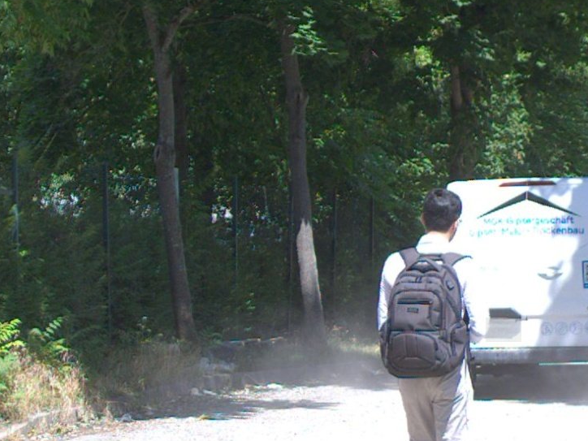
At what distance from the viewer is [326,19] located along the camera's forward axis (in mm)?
30514

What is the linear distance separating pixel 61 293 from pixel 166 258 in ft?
12.2

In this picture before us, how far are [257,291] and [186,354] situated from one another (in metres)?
6.27

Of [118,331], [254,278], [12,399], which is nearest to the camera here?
[12,399]

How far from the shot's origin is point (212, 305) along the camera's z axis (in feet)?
90.5

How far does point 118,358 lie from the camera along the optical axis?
82.1ft

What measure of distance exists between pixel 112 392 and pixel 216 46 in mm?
10336

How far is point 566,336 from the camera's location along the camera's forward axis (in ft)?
80.2

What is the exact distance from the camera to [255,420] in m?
22.7

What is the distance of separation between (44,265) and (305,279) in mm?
10706

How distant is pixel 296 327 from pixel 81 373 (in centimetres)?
1206

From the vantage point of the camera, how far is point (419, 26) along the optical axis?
34761 mm

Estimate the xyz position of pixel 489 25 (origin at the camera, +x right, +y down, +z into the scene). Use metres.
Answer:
(2.34, -2.31, 33.40)

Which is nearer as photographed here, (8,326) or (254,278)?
(8,326)

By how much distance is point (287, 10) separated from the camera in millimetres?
32860

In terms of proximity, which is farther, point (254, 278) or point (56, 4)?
point (254, 278)

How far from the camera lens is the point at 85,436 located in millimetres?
21150

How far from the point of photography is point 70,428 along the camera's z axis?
21301mm

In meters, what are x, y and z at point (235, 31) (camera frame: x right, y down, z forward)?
(-0.73, -2.31, 34.26)

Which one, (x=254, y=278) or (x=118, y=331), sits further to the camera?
(x=254, y=278)

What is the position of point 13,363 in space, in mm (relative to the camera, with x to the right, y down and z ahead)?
(-2169, 1098, 21481)

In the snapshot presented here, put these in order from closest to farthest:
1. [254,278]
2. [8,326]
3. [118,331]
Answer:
1. [8,326]
2. [118,331]
3. [254,278]

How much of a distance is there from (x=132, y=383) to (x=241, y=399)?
1574mm
